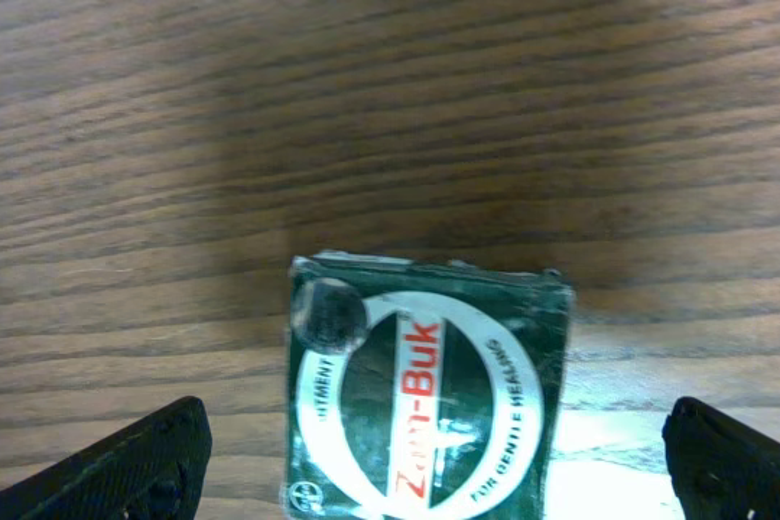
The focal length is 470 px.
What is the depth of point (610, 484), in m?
0.128
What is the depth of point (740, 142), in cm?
11.4
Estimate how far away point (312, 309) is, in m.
0.102
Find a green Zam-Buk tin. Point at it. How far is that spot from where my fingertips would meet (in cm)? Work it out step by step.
Where the fingertips would meet: at (428, 427), depth ≈ 9.5 cm
Green Zam-Buk tin: at (426, 341), depth ≈ 10.0 cm
Forward = object depth - fingertip depth = 10.0 - 9.5 = 0.5 cm
Right of the fingertips ≈ 0.0 cm
Down from the fingertips ≈ -1.7 cm
Total distance = √(forward² + right² + down²) = √(0.5² + 0.0² + (-1.7)²) = 1.8 cm
